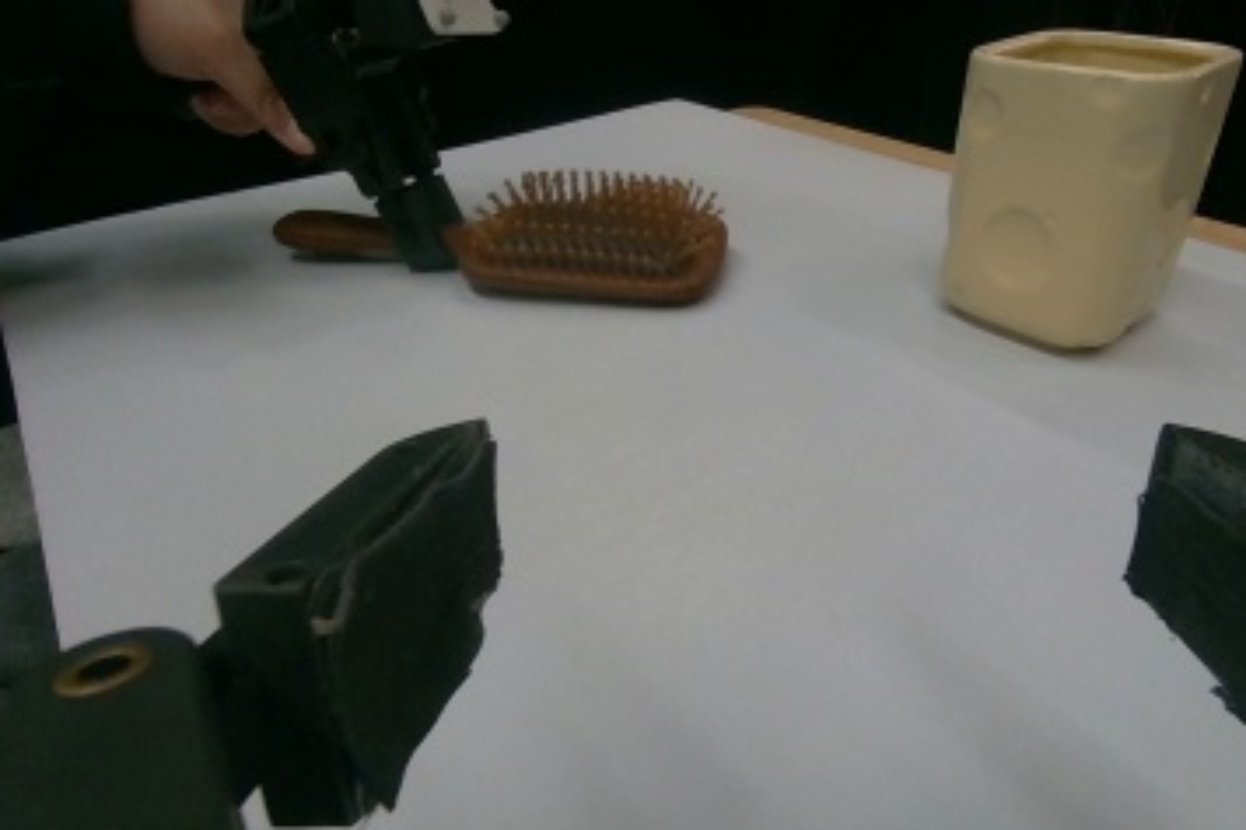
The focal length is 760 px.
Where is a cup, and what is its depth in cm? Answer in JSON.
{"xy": [1079, 173], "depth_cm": 27.3}
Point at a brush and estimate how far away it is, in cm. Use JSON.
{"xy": [593, 239], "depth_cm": 35.8}
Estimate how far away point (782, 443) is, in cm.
27.3
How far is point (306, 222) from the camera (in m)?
0.403
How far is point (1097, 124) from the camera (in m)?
0.262
